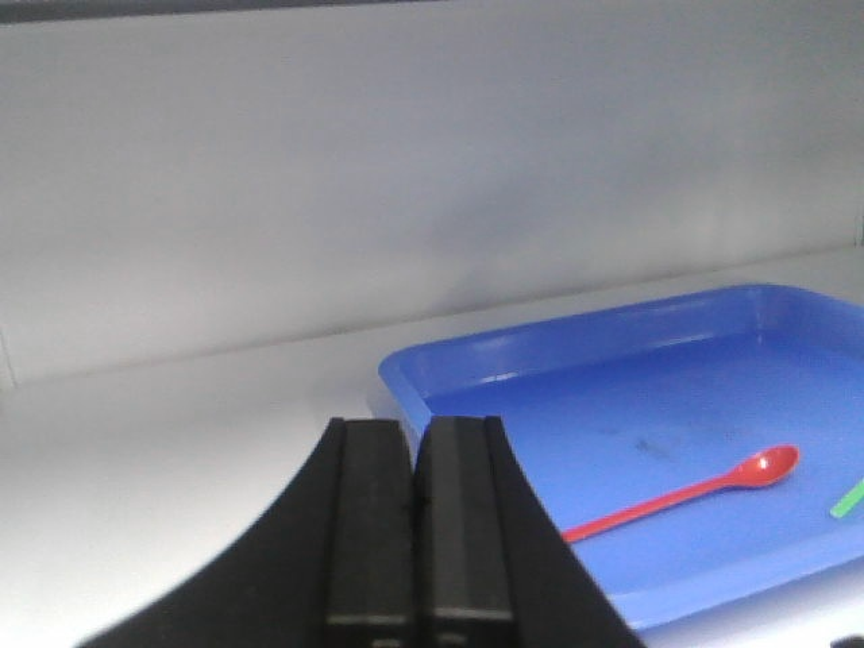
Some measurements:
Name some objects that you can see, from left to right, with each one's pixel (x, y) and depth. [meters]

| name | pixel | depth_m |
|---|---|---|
| blue plastic tray | [602, 412] | 0.403 |
| red spoon | [770, 466] | 0.321 |
| green plastic utensil | [851, 498] | 0.306 |

